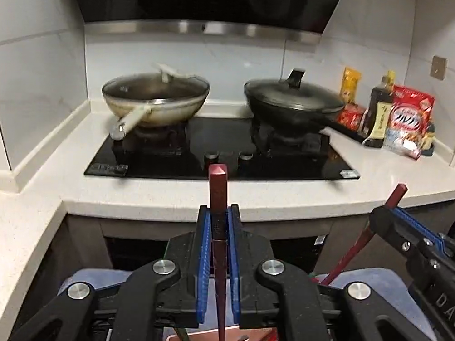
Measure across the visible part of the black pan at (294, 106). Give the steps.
Physical size ≈ 19.0 cm
Edges: (294, 69), (296, 133)
Size in pixels = √((296 − 294)² + (133 − 69)²) = 64 px
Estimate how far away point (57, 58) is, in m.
0.765
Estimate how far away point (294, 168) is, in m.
0.768
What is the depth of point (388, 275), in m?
0.487
